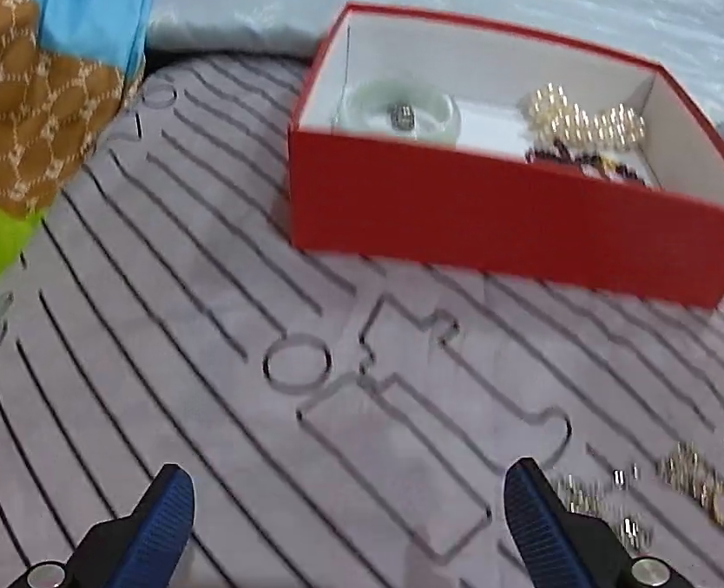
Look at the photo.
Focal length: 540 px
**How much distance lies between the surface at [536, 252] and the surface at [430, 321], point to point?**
The distance separating the surface at [536, 252] and the surface at [430, 321] is roughly 2.3 inches.

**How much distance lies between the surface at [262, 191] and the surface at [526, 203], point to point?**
The distance separating the surface at [262, 191] and the surface at [526, 203] is roughly 5.2 inches.

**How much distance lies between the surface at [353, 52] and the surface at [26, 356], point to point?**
The distance separating the surface at [353, 52] and the surface at [26, 356] is roughly 11.1 inches.

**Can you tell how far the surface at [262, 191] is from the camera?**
The z-distance from the camera to the surface at [262, 191] is 10.6 inches.

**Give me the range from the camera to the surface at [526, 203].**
As far as I can tell, the surface at [526, 203] is 8.3 inches from the camera.

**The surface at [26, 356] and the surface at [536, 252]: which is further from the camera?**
Ranking the surface at [26, 356] and the surface at [536, 252] by depth, the farther comes out as the surface at [536, 252].

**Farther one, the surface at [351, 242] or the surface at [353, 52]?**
Of the surface at [351, 242] and the surface at [353, 52], the more distant from the viewpoint is the surface at [353, 52].

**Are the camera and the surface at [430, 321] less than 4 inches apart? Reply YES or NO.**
NO

